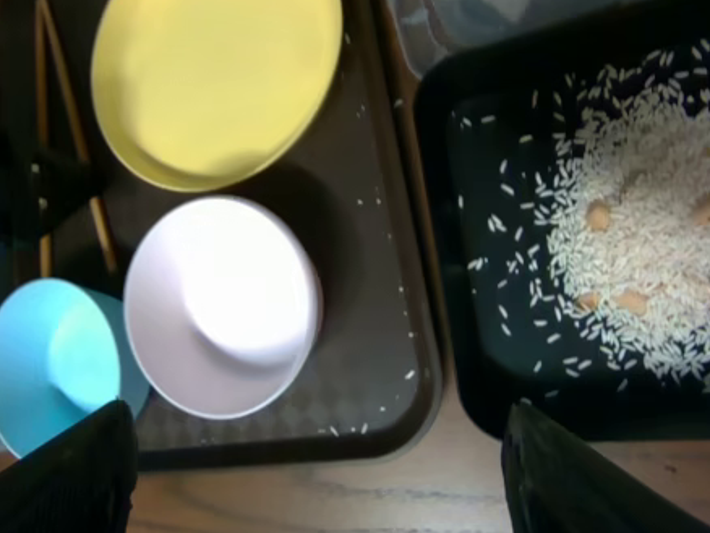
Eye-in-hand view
The blue bowl at (60, 365) sits, compared with the small white bowl at (222, 290), to the left in the photo.
camera-frame move from the blue bowl at (60, 365) to the black tray at (482, 85): 10.7 inches to the right, 6.7 inches up and 4.1 inches back
The answer for where the black tray at (482, 85) is vertically in the image relative to the small white bowl at (222, 290) is up.
